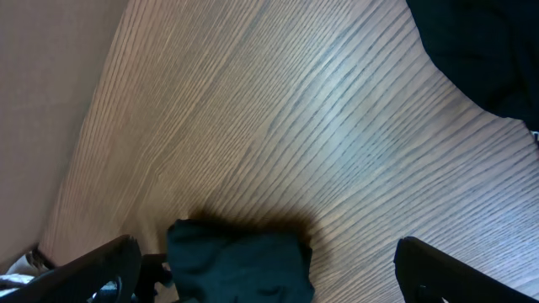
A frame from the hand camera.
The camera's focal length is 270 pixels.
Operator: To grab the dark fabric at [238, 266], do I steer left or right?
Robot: Left
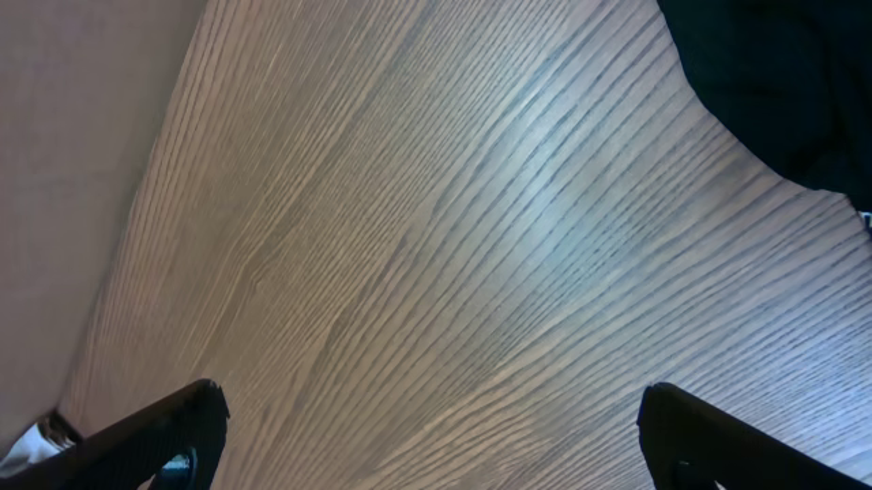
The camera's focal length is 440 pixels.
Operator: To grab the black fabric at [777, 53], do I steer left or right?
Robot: Right
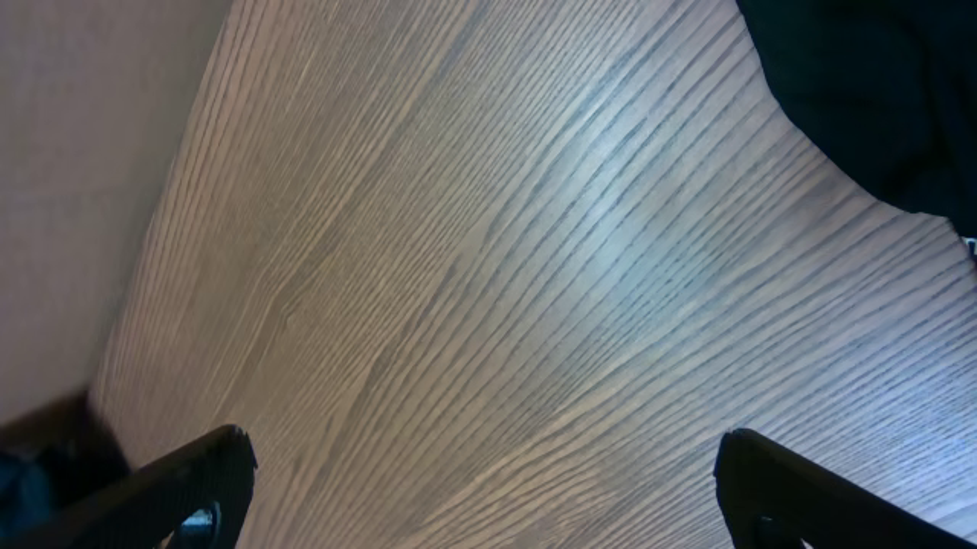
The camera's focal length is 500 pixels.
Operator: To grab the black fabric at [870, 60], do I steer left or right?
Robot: Right
